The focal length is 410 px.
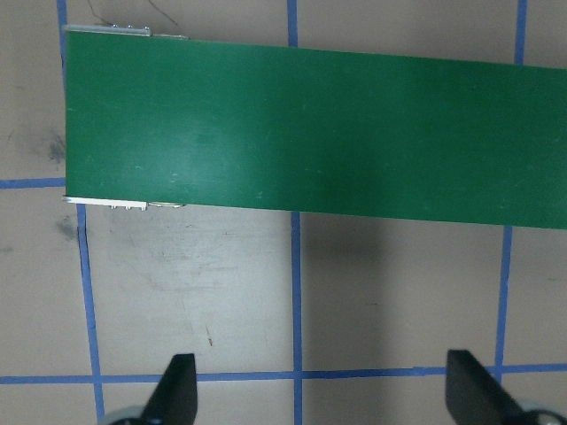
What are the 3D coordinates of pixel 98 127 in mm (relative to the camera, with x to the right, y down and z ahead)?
(-175, -79, 381)

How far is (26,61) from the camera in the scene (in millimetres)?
437

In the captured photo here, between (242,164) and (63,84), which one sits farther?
(63,84)

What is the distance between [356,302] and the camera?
18.87 inches

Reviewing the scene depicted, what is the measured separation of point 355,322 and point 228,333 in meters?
0.151

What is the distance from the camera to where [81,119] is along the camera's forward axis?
1.245 ft

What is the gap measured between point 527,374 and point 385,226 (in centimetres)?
25.6

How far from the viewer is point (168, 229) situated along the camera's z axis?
1.528 ft

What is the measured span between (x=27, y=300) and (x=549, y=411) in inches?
25.28

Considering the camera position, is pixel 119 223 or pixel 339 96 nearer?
pixel 339 96

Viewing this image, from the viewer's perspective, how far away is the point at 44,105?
0.444 m

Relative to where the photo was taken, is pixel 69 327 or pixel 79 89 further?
pixel 69 327

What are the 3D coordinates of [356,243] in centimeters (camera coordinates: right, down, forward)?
(7.9, 3.7, 46.9)

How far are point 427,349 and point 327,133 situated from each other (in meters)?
0.289

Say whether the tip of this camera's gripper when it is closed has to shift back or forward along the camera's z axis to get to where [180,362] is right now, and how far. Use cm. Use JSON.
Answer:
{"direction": "back", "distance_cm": 2.3}

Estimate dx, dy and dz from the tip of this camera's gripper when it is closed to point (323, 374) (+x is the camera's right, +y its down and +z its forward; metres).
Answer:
(0.032, 0.137, 0.332)

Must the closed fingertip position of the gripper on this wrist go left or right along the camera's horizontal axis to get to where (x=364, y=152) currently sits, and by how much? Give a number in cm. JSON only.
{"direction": "right", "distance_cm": 6.2}

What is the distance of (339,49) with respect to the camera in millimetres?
437

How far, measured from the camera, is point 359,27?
0.434 m

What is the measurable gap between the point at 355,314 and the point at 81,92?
0.370 m

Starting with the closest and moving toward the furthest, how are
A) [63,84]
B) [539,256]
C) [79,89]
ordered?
[79,89] < [63,84] < [539,256]

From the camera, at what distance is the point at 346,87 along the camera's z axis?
381mm

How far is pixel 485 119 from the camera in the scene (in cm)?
38.8

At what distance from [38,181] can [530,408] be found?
639 mm

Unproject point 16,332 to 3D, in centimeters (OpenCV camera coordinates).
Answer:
(-32.0, 14.3, 48.2)

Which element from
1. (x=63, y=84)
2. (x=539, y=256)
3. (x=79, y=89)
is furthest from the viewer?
(x=539, y=256)

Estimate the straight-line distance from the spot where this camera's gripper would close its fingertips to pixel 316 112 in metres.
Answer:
0.271
